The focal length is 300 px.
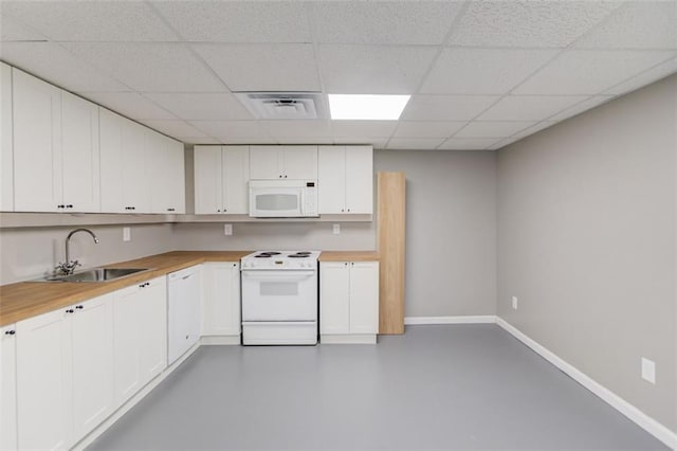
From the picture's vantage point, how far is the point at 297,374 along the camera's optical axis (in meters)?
2.76

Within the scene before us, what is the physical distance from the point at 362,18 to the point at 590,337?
2.93 meters

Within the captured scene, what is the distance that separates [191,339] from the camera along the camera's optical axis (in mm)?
3166

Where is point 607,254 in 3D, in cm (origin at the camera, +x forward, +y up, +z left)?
(235, -22, -208)

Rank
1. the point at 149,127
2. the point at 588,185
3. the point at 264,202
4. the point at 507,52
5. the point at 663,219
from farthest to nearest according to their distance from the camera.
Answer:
the point at 264,202, the point at 149,127, the point at 588,185, the point at 663,219, the point at 507,52

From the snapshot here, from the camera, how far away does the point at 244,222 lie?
13.3 ft

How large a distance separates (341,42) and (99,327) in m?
2.26

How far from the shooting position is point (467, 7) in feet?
4.24

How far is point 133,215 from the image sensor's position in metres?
3.10

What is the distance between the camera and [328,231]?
405 cm

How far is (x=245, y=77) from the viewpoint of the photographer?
1.91m

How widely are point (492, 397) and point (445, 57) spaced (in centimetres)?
247

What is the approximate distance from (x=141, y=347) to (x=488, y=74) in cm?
313

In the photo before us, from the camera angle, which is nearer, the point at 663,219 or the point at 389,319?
the point at 663,219

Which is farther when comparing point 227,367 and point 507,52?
point 227,367

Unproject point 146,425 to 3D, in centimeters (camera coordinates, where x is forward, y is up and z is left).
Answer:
(209, -137, 132)

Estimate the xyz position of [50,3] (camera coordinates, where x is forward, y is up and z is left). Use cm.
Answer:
(126, 92, 119)

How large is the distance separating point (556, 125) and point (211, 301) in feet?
13.1

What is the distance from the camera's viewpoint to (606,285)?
2361mm

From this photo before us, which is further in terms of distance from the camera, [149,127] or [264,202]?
[264,202]

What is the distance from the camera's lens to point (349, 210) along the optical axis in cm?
374

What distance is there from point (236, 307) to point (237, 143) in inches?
75.3

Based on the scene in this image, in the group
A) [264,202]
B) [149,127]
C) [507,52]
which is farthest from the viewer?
[264,202]
